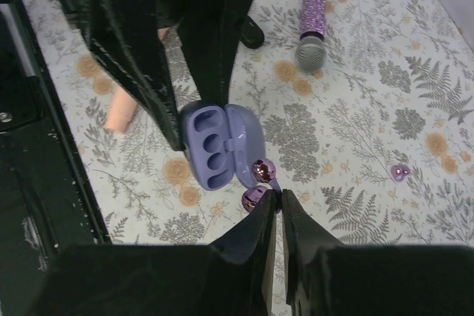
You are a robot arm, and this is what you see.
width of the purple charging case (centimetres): 5
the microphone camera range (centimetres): 44
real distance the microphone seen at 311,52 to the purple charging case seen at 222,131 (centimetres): 31
